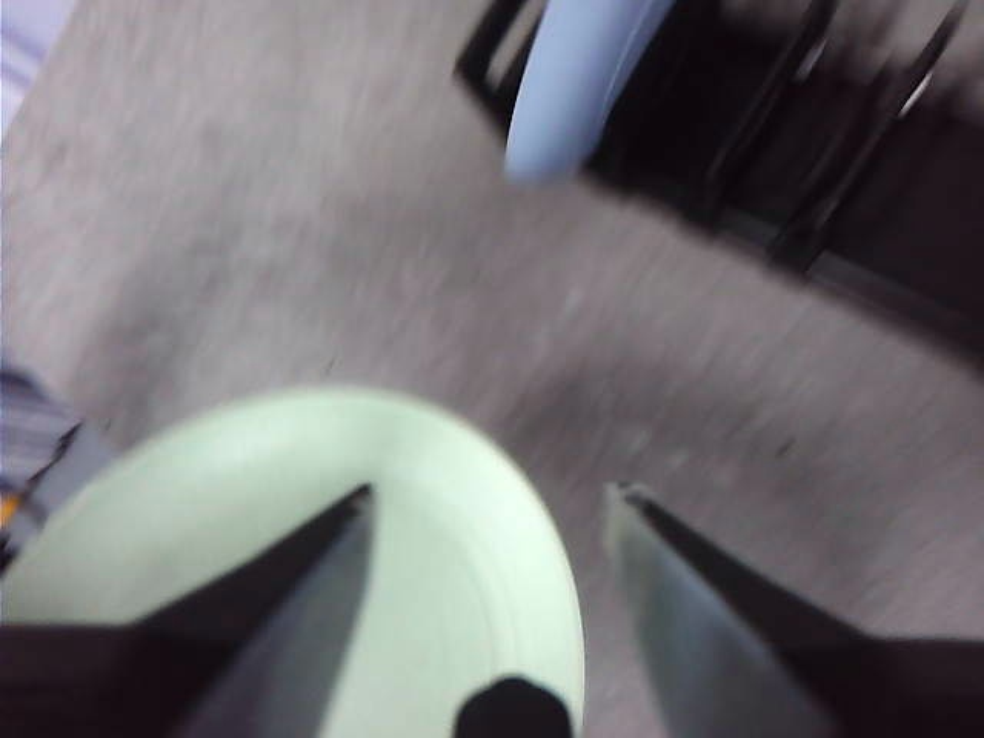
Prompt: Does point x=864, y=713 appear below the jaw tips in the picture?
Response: yes

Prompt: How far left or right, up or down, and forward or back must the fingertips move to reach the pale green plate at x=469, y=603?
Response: left: 12 mm / down: 101 mm / forward: 91 mm

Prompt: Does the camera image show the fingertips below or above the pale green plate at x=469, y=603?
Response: above

